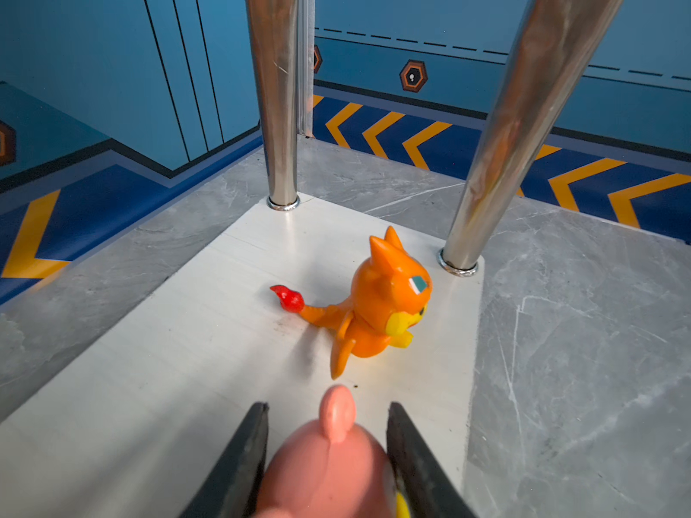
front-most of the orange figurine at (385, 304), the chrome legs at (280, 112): orange figurine
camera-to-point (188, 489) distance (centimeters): 12
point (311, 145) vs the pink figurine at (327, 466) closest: pink figurine at (327, 466)
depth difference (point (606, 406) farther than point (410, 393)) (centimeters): 8
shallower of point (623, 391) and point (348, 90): point (623, 391)
